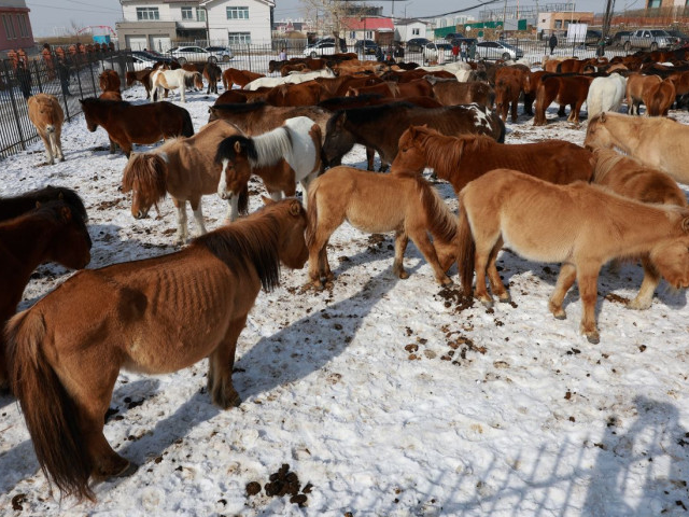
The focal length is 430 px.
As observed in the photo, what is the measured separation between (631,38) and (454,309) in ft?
145

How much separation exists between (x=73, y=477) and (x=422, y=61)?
1569 inches

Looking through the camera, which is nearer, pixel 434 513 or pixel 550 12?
pixel 434 513

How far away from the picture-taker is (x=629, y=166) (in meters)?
5.62

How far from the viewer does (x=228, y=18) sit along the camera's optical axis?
5141cm

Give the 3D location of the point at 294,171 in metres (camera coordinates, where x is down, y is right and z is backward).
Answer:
(-1.37, -0.80, -6.79)

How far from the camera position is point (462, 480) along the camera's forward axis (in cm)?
305

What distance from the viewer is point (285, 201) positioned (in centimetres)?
399

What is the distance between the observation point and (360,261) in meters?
6.38

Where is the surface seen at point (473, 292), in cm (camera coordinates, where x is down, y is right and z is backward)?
(42, 158, -530)

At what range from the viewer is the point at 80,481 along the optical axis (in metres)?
2.71

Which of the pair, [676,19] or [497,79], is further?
[676,19]

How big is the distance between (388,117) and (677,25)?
5579cm

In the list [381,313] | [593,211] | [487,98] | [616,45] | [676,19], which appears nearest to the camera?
[593,211]

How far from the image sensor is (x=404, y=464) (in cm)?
319

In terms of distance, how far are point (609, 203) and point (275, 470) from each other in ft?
13.2

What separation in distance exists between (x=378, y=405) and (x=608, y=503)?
1734 mm

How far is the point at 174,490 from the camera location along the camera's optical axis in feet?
9.92

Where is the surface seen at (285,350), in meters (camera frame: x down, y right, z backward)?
(0.97, -0.62, -4.51)

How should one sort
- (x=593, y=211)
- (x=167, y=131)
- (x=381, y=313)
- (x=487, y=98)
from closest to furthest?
(x=593, y=211), (x=381, y=313), (x=167, y=131), (x=487, y=98)

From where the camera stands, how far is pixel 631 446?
3290mm

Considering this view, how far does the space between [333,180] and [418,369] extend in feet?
7.89

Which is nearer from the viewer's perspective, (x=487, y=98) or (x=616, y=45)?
(x=487, y=98)
